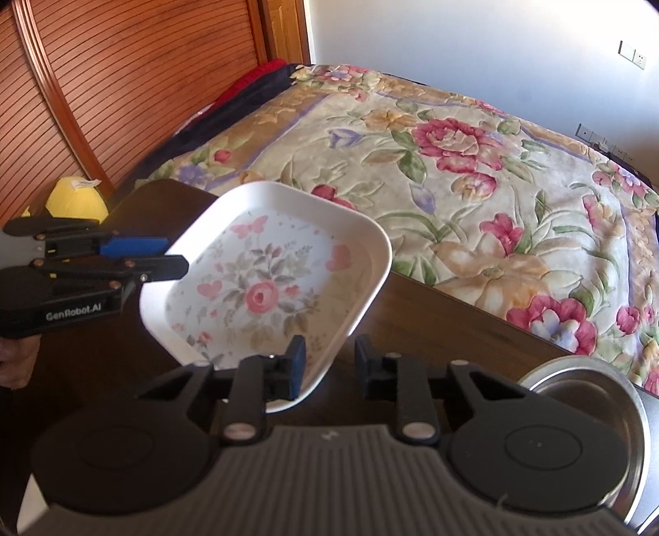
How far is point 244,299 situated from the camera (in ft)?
0.610

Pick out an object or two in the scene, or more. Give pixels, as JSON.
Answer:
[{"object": "metal bowl", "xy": [597, 396]}]

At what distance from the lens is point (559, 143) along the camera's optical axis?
28.67 inches

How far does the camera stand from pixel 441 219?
0.591m

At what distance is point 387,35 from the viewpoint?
4.548ft

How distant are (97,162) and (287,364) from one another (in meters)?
0.815

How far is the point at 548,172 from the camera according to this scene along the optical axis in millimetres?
667

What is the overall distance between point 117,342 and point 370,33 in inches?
77.30

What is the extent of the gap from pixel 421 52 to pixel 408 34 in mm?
133

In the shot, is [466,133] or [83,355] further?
[466,133]

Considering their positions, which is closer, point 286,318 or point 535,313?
point 286,318

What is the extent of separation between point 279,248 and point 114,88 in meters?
0.745

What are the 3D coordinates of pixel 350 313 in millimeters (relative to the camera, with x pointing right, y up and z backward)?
(11, -24, -167)

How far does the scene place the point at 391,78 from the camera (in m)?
0.987

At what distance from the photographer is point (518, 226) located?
0.571 m

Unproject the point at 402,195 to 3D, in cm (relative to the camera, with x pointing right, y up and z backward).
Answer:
(15.5, 16.0, -63.2)

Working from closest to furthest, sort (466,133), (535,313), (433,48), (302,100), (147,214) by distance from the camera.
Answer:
1. (147,214)
2. (535,313)
3. (466,133)
4. (302,100)
5. (433,48)

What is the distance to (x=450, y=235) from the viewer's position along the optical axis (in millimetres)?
568
